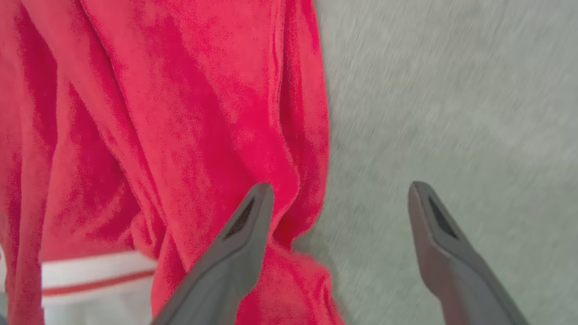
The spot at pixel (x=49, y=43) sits 0.177m from the camera.
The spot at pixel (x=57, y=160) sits 0.181m from the camera.
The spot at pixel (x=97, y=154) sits 0.184m from the camera.
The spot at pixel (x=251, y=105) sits 0.176m from the camera.
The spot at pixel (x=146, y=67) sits 0.173m from the camera.
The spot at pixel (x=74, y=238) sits 0.179m from the camera.
